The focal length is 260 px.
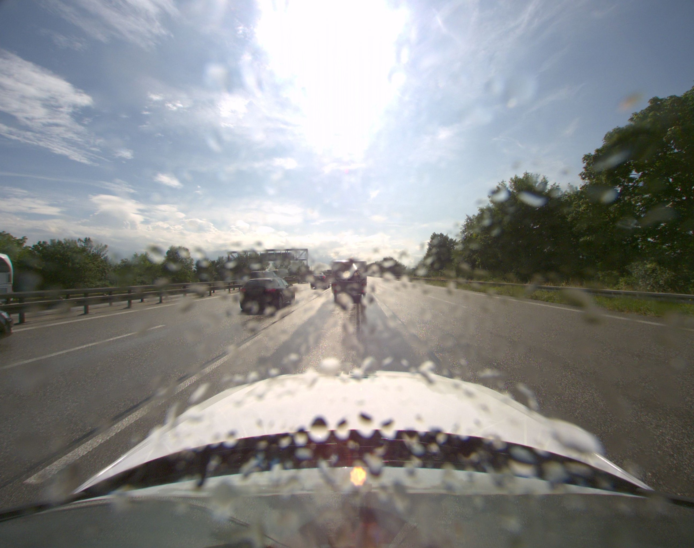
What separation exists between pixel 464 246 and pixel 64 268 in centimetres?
4989

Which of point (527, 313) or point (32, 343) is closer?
point (32, 343)

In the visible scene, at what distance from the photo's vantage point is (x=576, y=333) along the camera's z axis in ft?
20.6

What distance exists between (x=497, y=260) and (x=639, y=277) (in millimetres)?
14673

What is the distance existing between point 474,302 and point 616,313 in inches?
200

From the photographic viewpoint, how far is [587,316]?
8.67 m

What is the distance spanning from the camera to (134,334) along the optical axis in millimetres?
6756

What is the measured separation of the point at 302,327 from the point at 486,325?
526cm

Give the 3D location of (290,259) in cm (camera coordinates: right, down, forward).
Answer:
(-1568, -332, 6638)

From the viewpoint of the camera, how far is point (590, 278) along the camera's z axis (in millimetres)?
15009

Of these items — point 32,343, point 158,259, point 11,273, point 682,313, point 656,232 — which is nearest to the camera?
point 32,343

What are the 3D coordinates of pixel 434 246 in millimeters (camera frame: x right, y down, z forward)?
(14719, -4577, 46091)

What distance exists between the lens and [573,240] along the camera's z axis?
1885cm

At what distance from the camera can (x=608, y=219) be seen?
619 inches

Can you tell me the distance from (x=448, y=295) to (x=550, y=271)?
8297mm

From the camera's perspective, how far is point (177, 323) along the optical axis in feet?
27.0

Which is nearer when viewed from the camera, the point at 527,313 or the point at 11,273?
the point at 527,313

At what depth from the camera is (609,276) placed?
553 inches

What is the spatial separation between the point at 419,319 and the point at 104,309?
14771 mm

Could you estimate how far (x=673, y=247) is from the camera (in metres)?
13.0

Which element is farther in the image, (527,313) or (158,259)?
(158,259)

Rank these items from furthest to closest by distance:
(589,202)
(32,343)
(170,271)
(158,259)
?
(158,259), (170,271), (589,202), (32,343)

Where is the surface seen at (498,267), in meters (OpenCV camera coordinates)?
(17.41, -0.58, 30.80)
